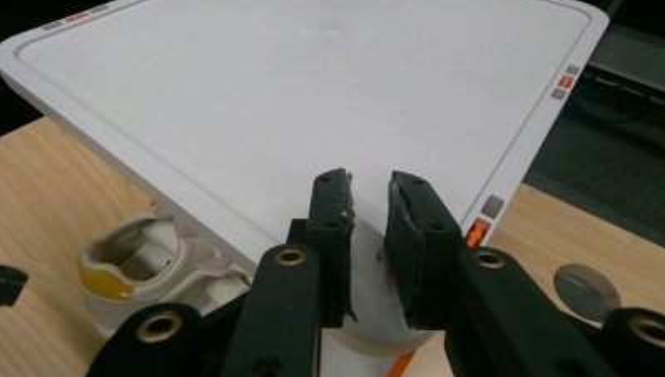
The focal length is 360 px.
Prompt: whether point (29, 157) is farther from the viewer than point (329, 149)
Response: Yep.

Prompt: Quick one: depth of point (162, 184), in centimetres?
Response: 12 centimeters.

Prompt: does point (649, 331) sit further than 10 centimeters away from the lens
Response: Nope.

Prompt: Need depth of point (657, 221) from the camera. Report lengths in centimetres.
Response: 112 centimeters.

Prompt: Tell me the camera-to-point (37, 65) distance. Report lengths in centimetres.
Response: 17 centimeters.

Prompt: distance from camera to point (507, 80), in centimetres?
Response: 17 centimeters.

